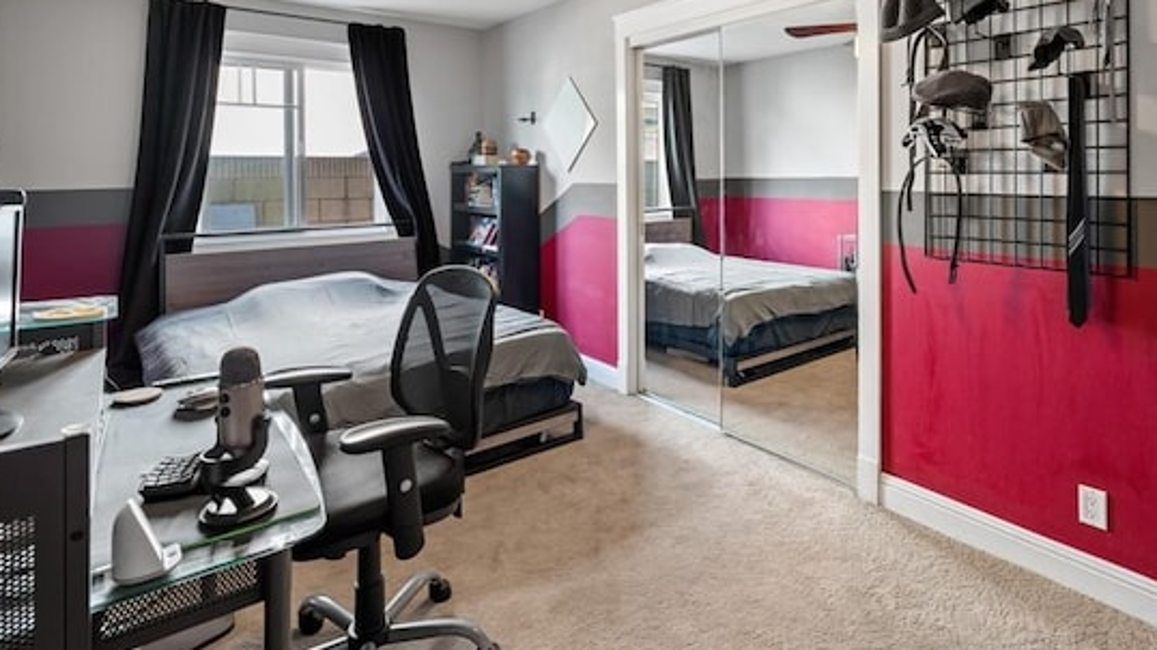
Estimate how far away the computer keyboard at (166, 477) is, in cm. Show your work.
Edges: (139, 484), (201, 474)
Physical size ≈ 11.9 cm
Size in pixels = sqrt((201 - 139)^2 + (484 - 474)^2) = 63 px
Focal length ≈ 680 px
Distance = focal length * physical size / size in pixels = 680 * 11.9 / 63 = 128.4 cm
